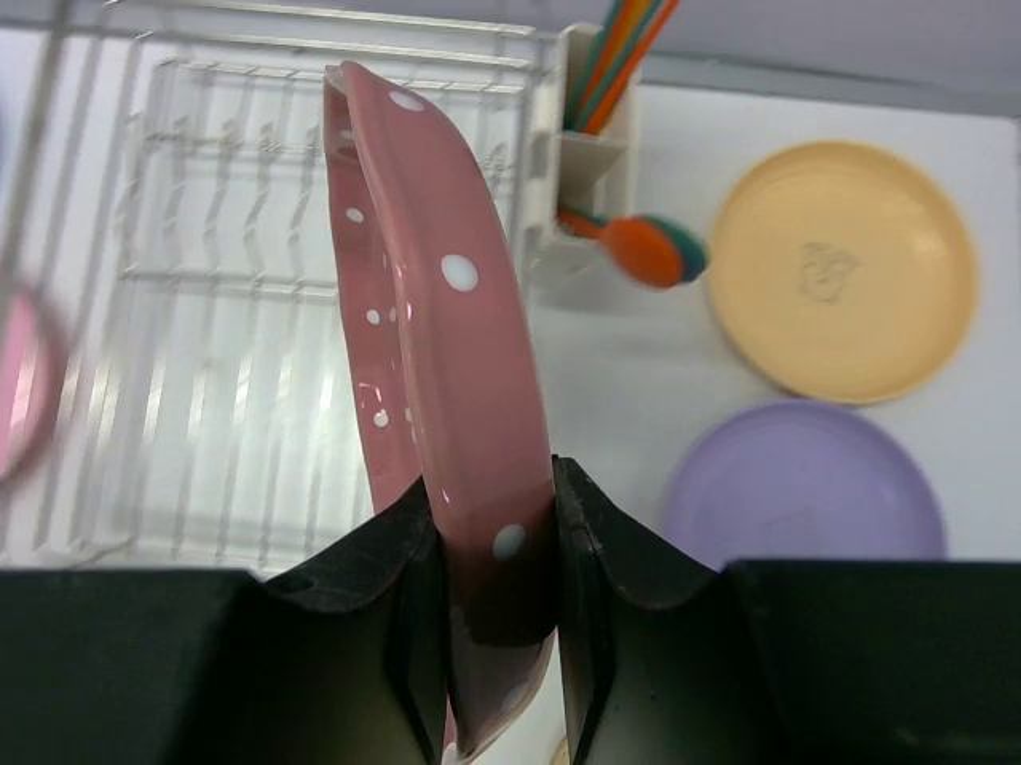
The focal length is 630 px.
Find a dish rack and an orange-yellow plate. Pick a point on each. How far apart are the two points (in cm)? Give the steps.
Dish rack: pixel (168, 200), depth ≈ 47.5 cm
Orange-yellow plate: pixel (841, 274), depth ≈ 47.6 cm
Gap in the image plane ≈ 51.7 cm
Depth gap = 47.6 - 47.5 = 0.1 cm
Straight-line distance = sqrt(gap in the image plane^2 + depth gap^2) = sqrt(51.7^2 + 0.1^2) = 51.7 cm
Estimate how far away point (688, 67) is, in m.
0.516
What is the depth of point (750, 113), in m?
0.501
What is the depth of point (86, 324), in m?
0.461
